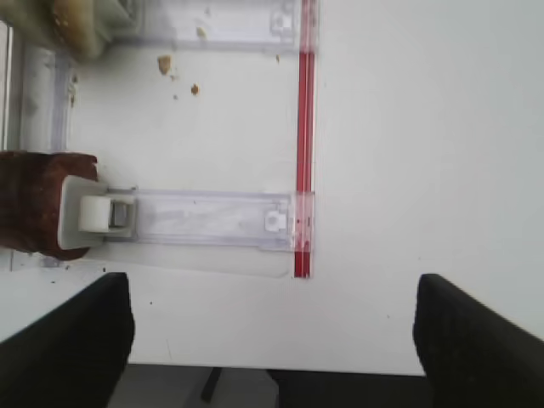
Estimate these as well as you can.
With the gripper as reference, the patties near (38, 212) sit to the left.
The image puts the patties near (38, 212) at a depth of twenty-one centimetres.
